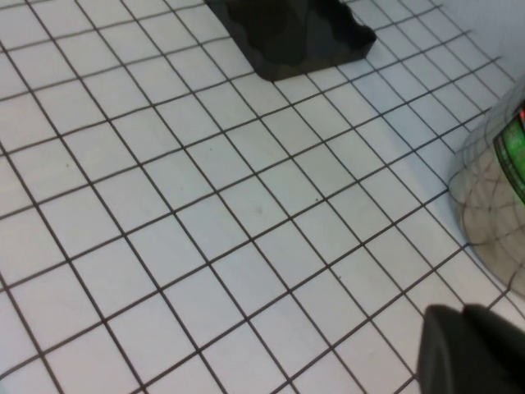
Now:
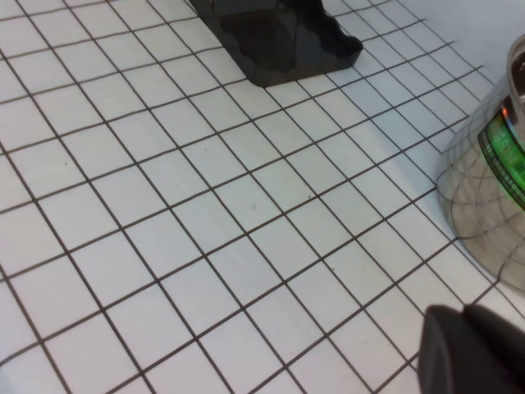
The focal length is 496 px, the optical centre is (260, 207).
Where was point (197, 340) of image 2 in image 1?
[199, 352]
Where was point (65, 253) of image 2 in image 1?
[66, 260]
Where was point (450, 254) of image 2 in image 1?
[461, 262]
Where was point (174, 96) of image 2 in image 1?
[179, 91]
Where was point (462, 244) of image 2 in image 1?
[473, 250]
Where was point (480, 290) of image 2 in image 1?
[489, 300]
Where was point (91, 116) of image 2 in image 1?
[94, 113]
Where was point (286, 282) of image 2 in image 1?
[291, 291]
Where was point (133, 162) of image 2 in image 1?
[136, 164]
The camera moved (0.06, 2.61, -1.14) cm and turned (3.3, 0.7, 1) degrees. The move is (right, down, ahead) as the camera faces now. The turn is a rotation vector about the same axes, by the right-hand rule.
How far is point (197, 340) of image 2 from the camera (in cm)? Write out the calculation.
Match in image 1: (199, 352)
Lens distortion: small
Corrected for the turn = (199, 352) rotated by (-3.3, -0.7, -1) degrees = (194, 385)
Shift in y = 385 − 340 = 45 px
Pixels from centre = 385 − 207 = 178 px
Depth = (focal length × move down − pixels from centre × move ahead) ÷ shift = (496 × 2.61 − 178 × (-1.14)) ÷ 45 = (1294.56 − (-202.92)) ÷ 45 = 1497.48 ÷ 45 = 33.3 cm
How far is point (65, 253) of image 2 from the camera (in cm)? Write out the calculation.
Match in image 1: (66, 260)
Lens distortion: small
Corrected for the turn = (66, 260) rotated by (-3.3, -0.7, -1) degrees = (59, 293)
Shift in y = 293 − 253 = 40 px
Pixels from centre = 293 − 207 = 86 px
Depth = (focal length × move down − pixels from centre × move ahead) ÷ shift = (496 × 2.61 − 86 × (-1.14)) ÷ 40 = (1294.56 − (-98.04)) ÷ 40 = 1392.6 ÷ 40 = 34.8 cm
